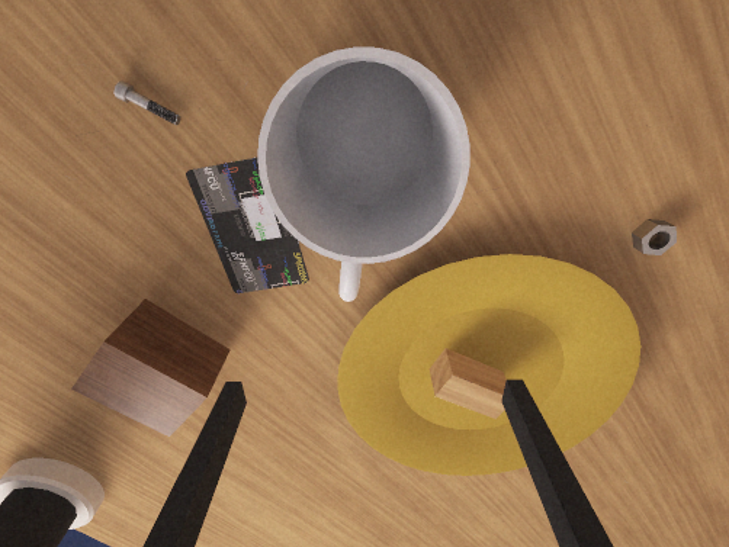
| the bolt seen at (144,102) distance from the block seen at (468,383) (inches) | 10.1 |
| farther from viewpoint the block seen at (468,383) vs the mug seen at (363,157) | block |
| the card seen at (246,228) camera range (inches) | 9.2 |
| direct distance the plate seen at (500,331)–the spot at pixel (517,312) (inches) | 0.7 |
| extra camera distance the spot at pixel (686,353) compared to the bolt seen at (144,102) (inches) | 3.5 |
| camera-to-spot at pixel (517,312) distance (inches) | 10.2 |
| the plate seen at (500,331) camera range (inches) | 10.6 |
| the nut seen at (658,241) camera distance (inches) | 9.2 |
